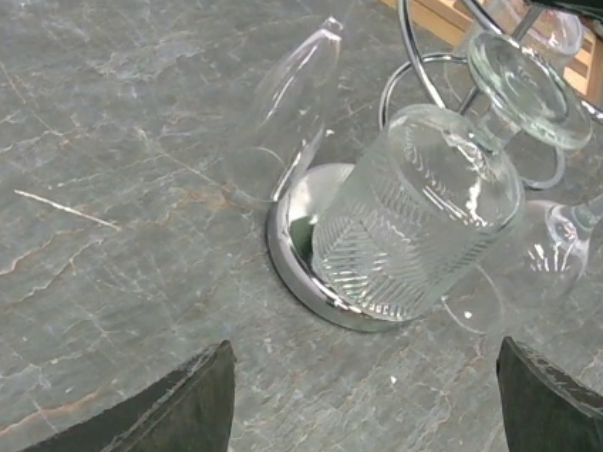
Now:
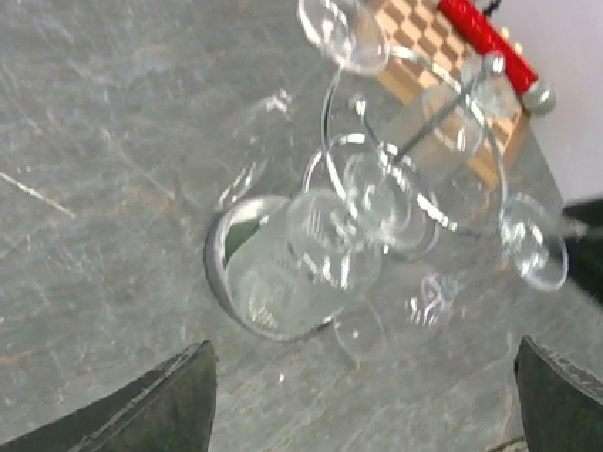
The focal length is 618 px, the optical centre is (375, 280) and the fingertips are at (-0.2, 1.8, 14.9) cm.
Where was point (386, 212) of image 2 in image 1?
[534, 101]
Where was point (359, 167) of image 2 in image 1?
[487, 46]
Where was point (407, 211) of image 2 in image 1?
[558, 97]
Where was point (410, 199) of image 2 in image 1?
[555, 83]
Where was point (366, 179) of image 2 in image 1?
[499, 63]
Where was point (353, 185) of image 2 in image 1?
[489, 68]
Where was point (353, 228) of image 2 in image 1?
[479, 143]
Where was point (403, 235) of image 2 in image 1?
[568, 125]
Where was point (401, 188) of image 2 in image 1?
[543, 70]
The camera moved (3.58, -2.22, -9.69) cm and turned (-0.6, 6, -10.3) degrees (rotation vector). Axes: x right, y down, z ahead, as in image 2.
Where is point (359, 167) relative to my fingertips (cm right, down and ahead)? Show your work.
Match in image 1: (487, 46)
Lens distortion: small
Without the rotation = (487, 46) rotated by (0.6, -6, 10.3) degrees = (462, 60)
Shift in y = 60 - 167 = -107 px
Pixels from centre = 60 - 280 = -220 px
Depth = (focal length * move down - pixels from centre * move ahead) / shift = (618 * (-2.22) - (-220) * (-9.69)) / (-107) = (-1371.96 - 2131.8) / (-107) = -3503.76 / (-107) = 32.7 cm
Right of the camera = (x - centre x) * depth / focal length = (359 - 375) * 32.7 / 618 = -0.8 cm
Down from the camera = (y - centre y) * depth / focal length = (167 - 280) * 32.7 / 618 = -6.0 cm
Offset = (right, down, depth) - fingertips = (-0.8, -6.0, 32.7) - (-0.2, 1.8, 14.9) = (-0.6, -7.8, 17.8) cm
Would the fingertips close on that exact spot? no
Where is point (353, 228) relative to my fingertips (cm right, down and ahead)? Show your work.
Match in image 1: (479, 143)
Lens distortion: small
Without the rotation = (479, 143) rotated by (0.6, -6, 10.3) degrees = (437, 153)
Shift in x = 437 - 353 = 84 px
Pixels from centre = 437 - 375 = 62 px
Depth = (focal length * move right - pixels from centre * move ahead) / shift = (618 * 3.58 - 62 * (-9.69)) / 84 = (2212.44 - (-600.78)) / 84 = 2813.22 / 84 = 33.5 cm
Right of the camera = (x - centre x) * depth / focal length = (353 - 375) * 33.5 / 618 = -1.2 cm
Down from the camera = (y - centre y) * depth / focal length = (228 - 280) * 33.5 / 618 = -2.8 cm
Offset = (right, down, depth) - fingertips = (-1.2, -2.8, 33.5) - (-0.2, 1.8, 14.9) = (-1.0, -4.6, 18.6) cm
Would the fingertips close on that exact spot? no
